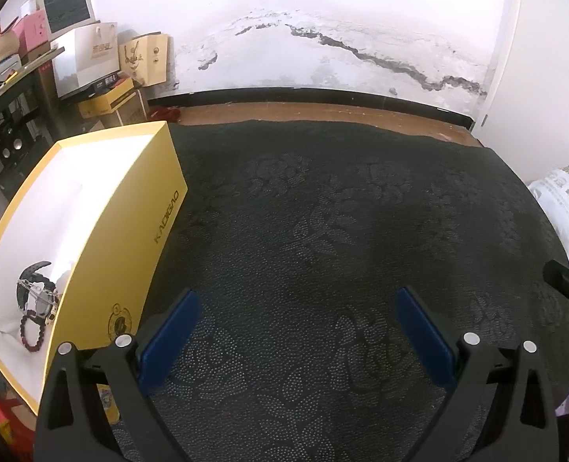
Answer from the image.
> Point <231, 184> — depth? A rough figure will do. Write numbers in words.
Three hundred eighteen millimetres.
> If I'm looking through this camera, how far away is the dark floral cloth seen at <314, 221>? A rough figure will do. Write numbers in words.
Two hundred eighty-two millimetres.
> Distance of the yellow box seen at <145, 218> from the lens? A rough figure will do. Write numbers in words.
Two hundred ten millimetres.
